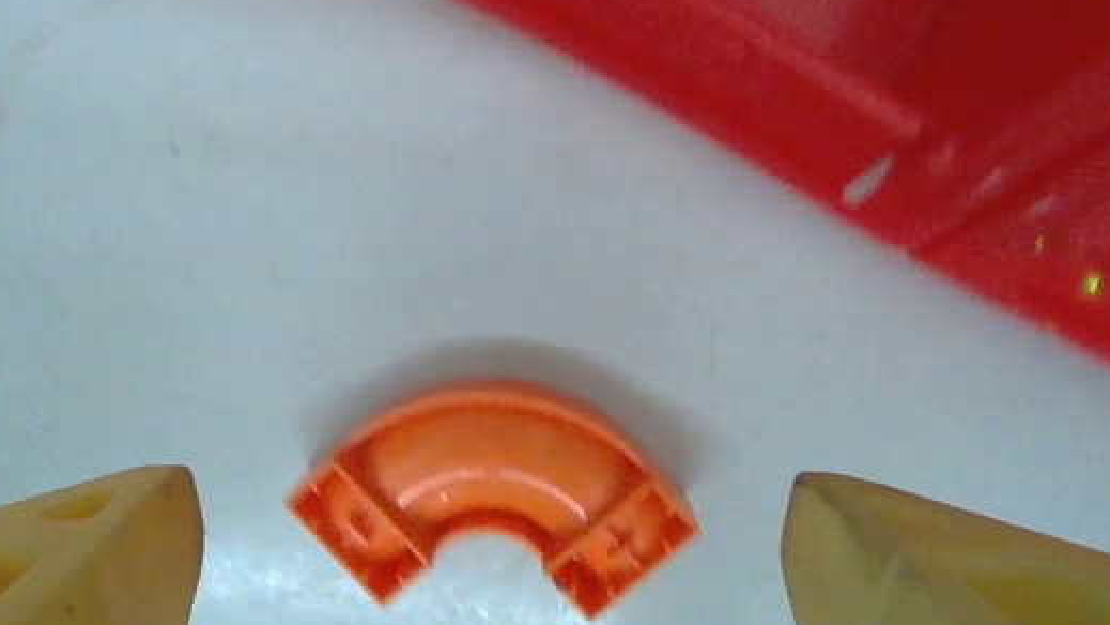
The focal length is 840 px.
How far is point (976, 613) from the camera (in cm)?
6.3
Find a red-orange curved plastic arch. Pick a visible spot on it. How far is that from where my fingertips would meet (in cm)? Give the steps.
Where the fingertips would meet: pixel (495, 510), depth ≈ 9.4 cm
Red-orange curved plastic arch: pixel (510, 456), depth ≈ 18.4 cm
Forward = object depth − fingertip depth = 18.4 − 9.4 = 9.0 cm
Right of the fingertips ≈ 0.4 cm
Down from the fingertips ≈ 2.0 cm
Straight-line distance = √(forward² + right² + down²) = √(9.0² + 0.4² + 2.0²) = 9.2 cm
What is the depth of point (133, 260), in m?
0.198
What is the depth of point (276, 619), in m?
0.204
